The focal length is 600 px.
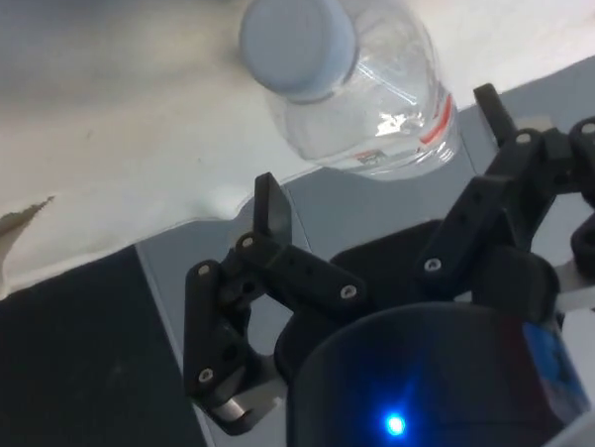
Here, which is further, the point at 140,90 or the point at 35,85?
the point at 140,90

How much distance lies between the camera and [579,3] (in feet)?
1.215

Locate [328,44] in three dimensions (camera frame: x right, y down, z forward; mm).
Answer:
(9, -50, 171)

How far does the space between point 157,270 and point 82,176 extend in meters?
1.074

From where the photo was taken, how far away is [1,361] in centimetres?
101.1

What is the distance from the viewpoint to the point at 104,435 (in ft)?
3.743

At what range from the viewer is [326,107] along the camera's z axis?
0.209m

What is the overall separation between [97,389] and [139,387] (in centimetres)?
10.4

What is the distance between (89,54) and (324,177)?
106.9 cm

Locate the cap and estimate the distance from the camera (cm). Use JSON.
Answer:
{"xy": [299, 35], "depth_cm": 17.1}

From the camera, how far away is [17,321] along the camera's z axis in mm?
1056

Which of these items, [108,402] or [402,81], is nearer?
[402,81]

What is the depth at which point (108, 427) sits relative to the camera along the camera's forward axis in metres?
1.155

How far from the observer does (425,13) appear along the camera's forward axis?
0.907ft

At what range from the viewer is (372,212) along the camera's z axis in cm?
123.0

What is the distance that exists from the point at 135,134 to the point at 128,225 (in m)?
0.333

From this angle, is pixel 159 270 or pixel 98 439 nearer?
pixel 98 439

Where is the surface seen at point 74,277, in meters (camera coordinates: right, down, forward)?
(-0.443, 0.107, 1.204)
